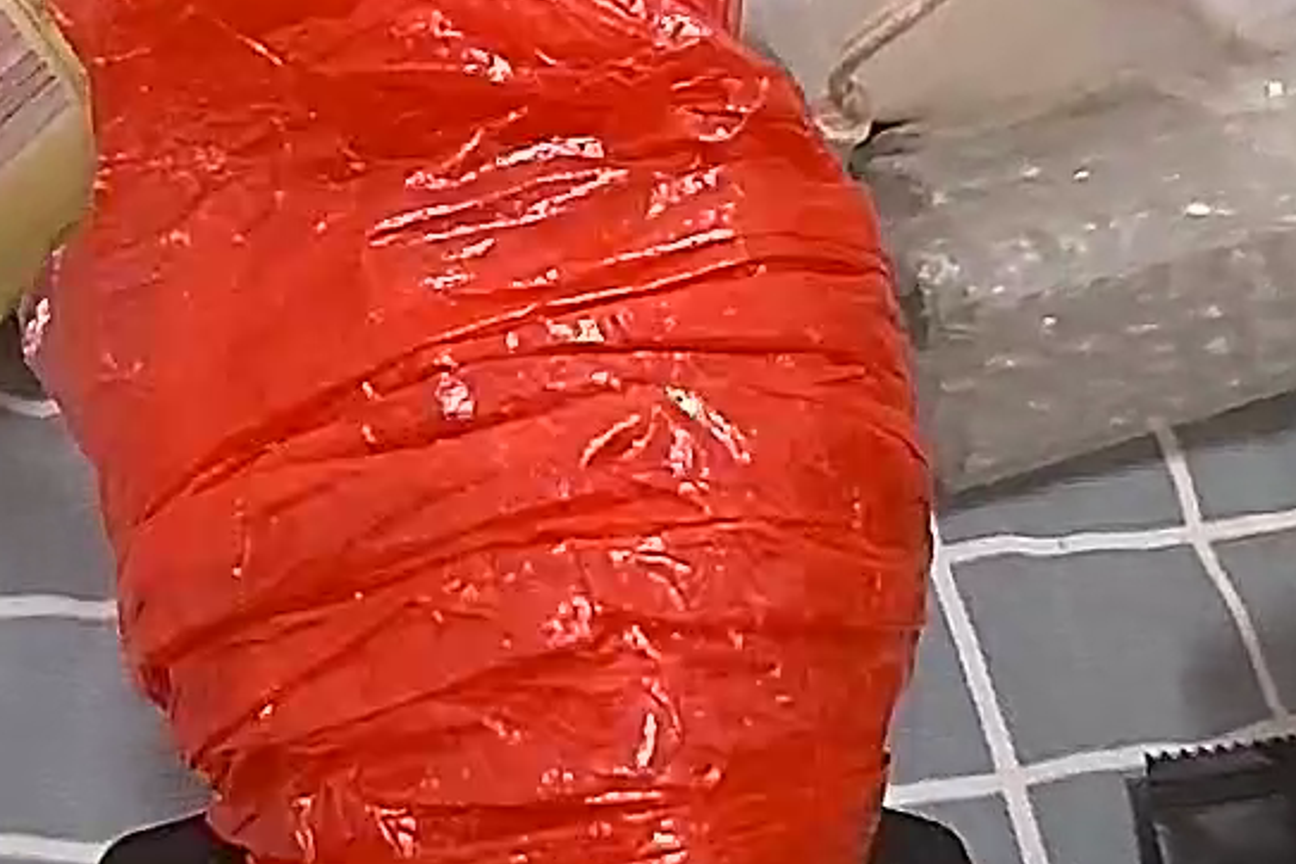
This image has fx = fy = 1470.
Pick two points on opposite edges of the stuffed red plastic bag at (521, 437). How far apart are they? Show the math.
True size ~ 5.6 cm
Edge pixels: (117, 591), (896, 295)
Size in pixels = sqrt((896 - 117)**2 + (591 - 295)**2) = 833 px
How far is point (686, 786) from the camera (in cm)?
7.9
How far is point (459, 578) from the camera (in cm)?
8.3
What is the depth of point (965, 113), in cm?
20.2
